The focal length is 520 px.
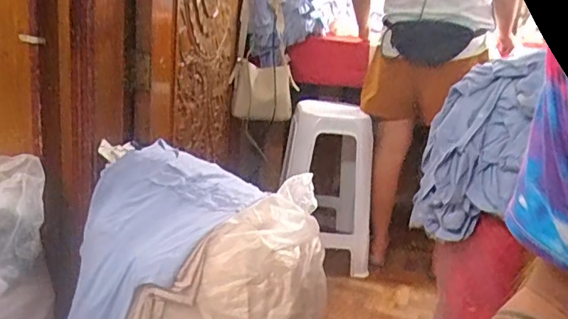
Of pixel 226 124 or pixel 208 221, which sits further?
pixel 226 124

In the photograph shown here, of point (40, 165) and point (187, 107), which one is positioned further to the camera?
point (187, 107)

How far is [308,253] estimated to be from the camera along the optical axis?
1.141 meters

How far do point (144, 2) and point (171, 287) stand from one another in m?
0.810

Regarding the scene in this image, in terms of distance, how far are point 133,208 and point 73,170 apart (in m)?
0.190

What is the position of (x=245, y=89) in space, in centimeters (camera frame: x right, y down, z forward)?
(-15.0, -27.7, 206.9)

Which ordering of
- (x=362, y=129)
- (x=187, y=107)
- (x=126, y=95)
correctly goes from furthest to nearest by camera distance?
(x=362, y=129) → (x=187, y=107) → (x=126, y=95)

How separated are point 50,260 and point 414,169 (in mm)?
1406

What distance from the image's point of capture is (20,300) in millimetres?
1070

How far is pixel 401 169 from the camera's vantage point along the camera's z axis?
6.667ft

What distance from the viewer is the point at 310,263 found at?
1.116 meters

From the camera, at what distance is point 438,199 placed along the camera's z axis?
1167 millimetres

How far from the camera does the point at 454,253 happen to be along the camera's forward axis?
4.024ft

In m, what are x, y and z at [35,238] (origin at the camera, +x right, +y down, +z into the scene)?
(-0.521, 0.167, 1.101)

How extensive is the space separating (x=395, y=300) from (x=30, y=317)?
1.194 meters

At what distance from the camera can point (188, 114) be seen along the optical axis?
5.369ft

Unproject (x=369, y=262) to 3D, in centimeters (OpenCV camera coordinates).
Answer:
(33.0, 39.6, 201.7)

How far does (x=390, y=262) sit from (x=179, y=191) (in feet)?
3.672

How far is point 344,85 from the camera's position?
223.2 cm

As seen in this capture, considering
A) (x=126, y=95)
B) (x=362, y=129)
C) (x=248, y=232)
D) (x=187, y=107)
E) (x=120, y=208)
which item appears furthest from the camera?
(x=362, y=129)

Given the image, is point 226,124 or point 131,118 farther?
point 226,124

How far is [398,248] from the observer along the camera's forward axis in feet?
6.758

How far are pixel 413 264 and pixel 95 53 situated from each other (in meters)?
1.418
